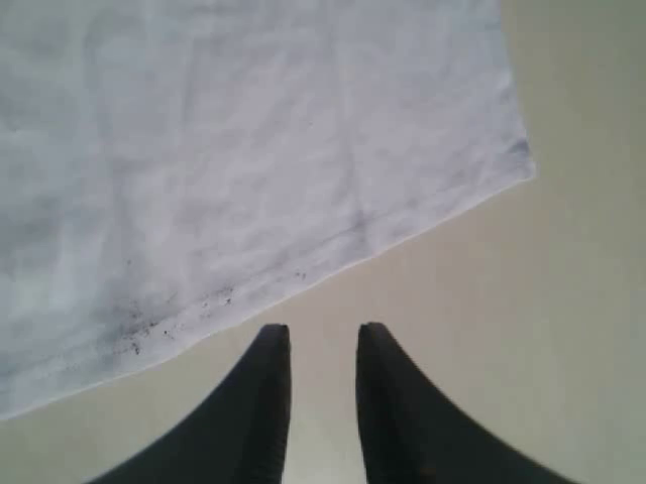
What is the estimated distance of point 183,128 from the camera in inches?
9.33

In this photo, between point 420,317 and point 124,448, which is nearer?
point 124,448

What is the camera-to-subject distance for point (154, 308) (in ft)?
0.79

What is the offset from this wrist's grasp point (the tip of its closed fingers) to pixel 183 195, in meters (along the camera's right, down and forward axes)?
(-0.068, -0.047, 0.120)

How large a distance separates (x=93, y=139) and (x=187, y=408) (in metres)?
0.14

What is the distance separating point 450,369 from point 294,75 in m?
0.22

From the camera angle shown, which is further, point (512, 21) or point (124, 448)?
point (512, 21)

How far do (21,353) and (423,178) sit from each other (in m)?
0.23

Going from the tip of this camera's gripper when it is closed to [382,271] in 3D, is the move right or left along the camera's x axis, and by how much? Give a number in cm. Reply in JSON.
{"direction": "right", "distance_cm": 3.5}

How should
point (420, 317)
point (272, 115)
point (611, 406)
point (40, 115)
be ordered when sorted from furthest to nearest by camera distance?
1. point (611, 406)
2. point (420, 317)
3. point (272, 115)
4. point (40, 115)

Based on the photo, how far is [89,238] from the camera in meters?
0.22

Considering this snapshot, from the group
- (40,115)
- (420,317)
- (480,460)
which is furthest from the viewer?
(420,317)

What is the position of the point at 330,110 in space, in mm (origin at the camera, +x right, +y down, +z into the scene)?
(5, -61, 270)

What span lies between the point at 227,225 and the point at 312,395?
0.11 m

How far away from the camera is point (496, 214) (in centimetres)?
33.7

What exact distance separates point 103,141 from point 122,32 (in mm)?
48

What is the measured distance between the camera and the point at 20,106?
0.21m

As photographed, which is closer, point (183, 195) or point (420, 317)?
point (183, 195)

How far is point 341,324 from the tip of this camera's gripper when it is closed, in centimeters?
17.3

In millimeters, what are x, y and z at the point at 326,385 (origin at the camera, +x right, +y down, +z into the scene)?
(3, 95, 291)

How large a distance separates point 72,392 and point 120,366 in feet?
0.07

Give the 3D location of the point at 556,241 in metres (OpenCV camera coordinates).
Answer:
(0.173, 0.014, 0.369)

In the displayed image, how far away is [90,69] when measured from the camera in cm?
21.7

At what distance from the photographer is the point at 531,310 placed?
0.36m

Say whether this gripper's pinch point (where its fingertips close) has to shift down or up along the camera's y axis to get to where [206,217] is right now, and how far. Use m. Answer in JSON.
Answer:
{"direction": "up", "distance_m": 0.036}

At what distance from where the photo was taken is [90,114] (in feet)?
0.72

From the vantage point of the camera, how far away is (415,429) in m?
0.07
